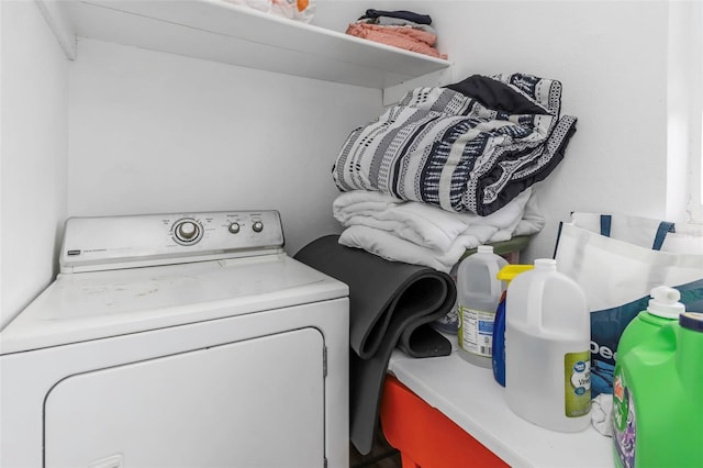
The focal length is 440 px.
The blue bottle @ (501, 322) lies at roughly 82.3 centimetres from the camera.
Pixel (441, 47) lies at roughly 142.8 centimetres from the camera.
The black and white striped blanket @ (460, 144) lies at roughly 97.2 centimetres from the camera.
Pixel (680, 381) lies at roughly 55.0 centimetres from the camera.
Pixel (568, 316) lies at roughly 68.7 centimetres from the camera.
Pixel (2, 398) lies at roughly 64.2 centimetres from the camera.
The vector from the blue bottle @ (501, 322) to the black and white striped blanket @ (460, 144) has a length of 39.3 centimetres.
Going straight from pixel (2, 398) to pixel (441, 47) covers 139.9 centimetres.
